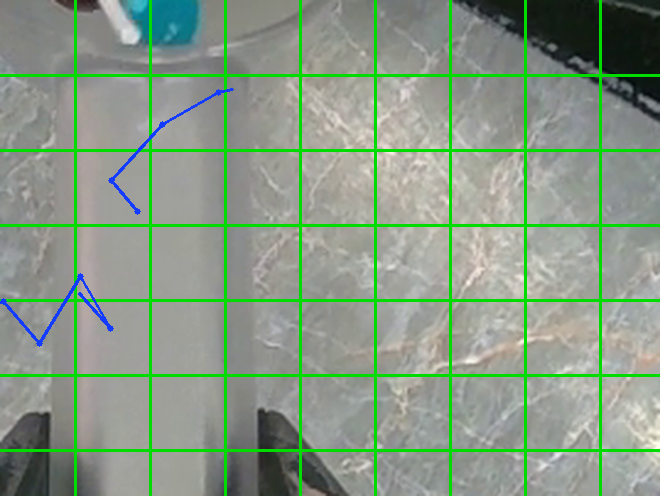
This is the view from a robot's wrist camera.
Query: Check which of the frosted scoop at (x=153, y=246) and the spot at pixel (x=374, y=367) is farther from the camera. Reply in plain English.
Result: The spot at pixel (x=374, y=367).
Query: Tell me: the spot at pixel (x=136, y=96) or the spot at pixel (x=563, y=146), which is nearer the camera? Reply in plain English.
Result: The spot at pixel (x=136, y=96) is the nearer one.
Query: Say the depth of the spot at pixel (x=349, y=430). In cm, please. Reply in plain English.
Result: Maybe 33 cm.
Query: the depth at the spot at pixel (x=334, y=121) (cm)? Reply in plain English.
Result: The depth is 31 cm.
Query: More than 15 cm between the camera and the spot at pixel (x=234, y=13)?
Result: yes
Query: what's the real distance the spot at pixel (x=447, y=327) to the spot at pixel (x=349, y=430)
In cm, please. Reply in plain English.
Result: 4 cm or so.
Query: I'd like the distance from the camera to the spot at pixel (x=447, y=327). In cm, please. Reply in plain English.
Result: Depth: 33 cm.
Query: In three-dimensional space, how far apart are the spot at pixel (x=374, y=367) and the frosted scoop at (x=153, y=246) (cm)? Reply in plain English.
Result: About 20 cm.
